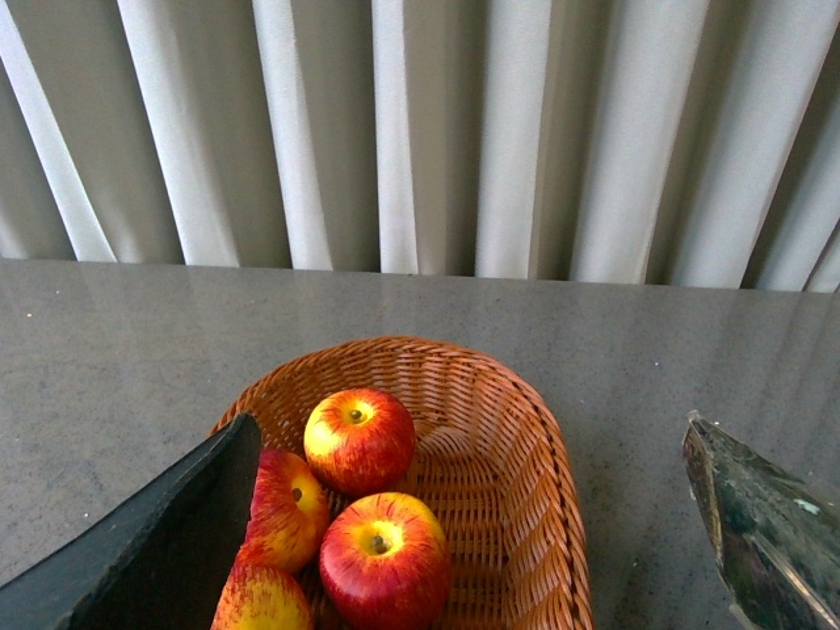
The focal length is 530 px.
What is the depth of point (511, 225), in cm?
64.3
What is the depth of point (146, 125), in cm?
65.4
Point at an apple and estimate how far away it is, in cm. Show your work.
Position in the image: (383, 563)
Opposite edges: (319, 561), (450, 561)
Span in the image = 450 - 319 = 131 px
Real span ≈ 6.7 cm
Distance from the camera = focal length * real span / span in the image = 530 * 6.7 / 131 = 27.1 cm
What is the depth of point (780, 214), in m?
0.629
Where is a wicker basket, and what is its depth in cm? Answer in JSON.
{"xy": [491, 471], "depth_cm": 38.4}
